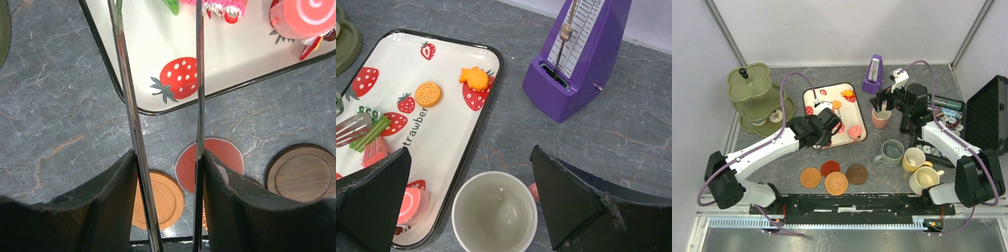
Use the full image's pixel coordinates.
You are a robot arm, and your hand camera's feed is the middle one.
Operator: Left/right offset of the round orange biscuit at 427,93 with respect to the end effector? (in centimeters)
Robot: left: 7.7 cm
